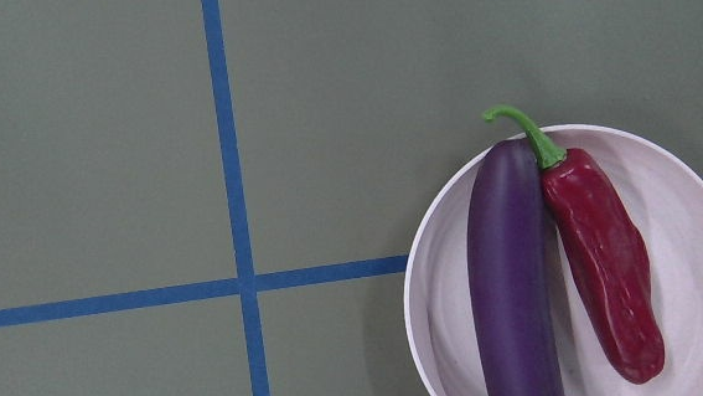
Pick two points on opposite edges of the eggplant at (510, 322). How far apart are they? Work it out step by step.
Actual size: about 3.7 cm
Edges: (475, 328), (549, 317)
Apparent size = sqrt((549 - 475)^2 + (328 - 317)^2) = 75 px
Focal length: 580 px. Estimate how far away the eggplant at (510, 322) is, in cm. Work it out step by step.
Depth = focal length * actual size / apparent size = 580 * 3.7 / 75 = 28.6 cm
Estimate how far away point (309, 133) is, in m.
0.352
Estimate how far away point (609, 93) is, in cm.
36.0
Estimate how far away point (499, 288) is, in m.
0.296
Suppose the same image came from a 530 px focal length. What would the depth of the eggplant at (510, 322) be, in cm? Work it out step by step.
Depth = focal length * actual size / apparent size = 530 * 3.7 / 75 = 26.1 cm
